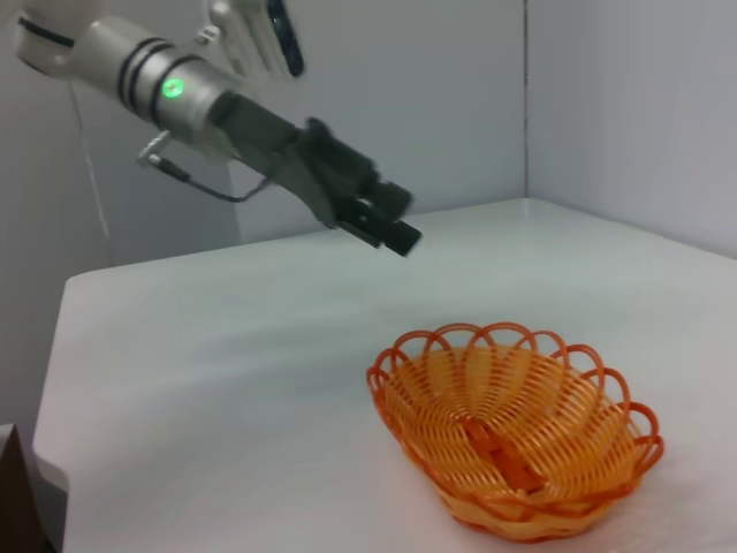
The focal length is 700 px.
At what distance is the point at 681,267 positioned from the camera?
632 millimetres

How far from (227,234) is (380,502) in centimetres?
93.5

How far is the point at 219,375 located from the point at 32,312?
81.7 centimetres

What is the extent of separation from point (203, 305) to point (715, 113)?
1.655ft

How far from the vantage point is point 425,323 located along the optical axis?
56.5cm

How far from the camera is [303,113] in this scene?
2.775ft

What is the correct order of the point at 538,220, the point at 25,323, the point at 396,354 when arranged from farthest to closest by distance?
the point at 25,323 → the point at 538,220 → the point at 396,354

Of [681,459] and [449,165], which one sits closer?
[681,459]

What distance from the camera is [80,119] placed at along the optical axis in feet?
3.603

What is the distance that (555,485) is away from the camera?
0.330 meters

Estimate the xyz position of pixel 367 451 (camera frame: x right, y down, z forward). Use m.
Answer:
(-0.005, 0.098, 0.395)

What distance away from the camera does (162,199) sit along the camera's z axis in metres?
1.177

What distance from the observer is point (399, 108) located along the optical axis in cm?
87.6

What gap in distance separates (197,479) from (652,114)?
1.890 feet

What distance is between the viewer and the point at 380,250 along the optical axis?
774 millimetres

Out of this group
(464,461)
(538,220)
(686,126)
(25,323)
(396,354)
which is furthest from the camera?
(25,323)

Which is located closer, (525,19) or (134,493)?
(134,493)

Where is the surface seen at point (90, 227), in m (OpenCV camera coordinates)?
(-0.472, -0.084, 1.162)

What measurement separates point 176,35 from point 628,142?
70.2 cm

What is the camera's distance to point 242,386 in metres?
0.487

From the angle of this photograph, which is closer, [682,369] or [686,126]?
[682,369]

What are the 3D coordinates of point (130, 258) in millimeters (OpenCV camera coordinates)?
(-419, -33, 1196)

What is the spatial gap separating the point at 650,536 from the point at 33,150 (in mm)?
1065
